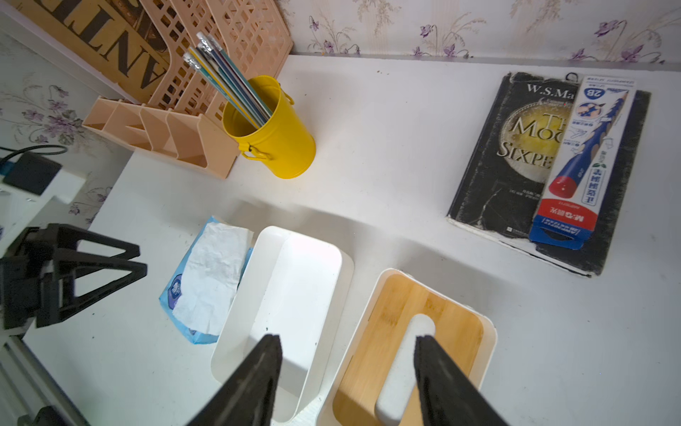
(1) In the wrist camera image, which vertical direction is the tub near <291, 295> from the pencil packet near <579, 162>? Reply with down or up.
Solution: Down
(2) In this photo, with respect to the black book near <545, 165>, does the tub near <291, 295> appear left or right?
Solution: Left
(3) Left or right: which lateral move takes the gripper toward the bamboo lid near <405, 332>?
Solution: Right
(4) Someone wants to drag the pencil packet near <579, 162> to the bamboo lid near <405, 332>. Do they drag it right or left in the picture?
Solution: Left
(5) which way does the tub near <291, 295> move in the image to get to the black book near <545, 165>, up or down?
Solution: Up
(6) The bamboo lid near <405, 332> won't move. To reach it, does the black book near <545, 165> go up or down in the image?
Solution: Down
